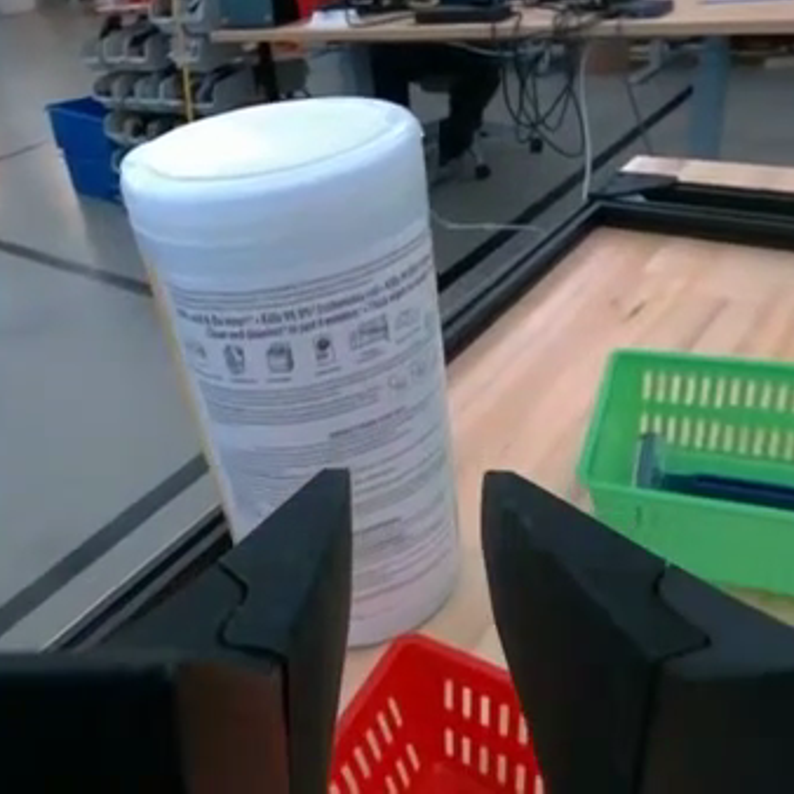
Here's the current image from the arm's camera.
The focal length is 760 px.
lateral correction for the red basket at (431, 734): right
the red basket at (431, 734) forward distance from tips along the gripper's pointing direction: 11.7 centimetres
the red basket at (431, 734) vert. offset from the gripper's centerline, wrist cam: down by 15.8 centimetres
